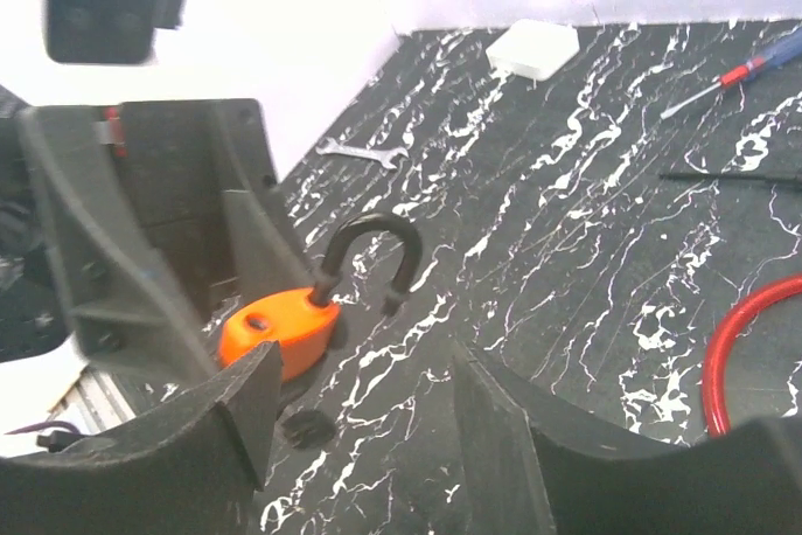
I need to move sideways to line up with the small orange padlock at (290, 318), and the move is 1.0 in to the left.
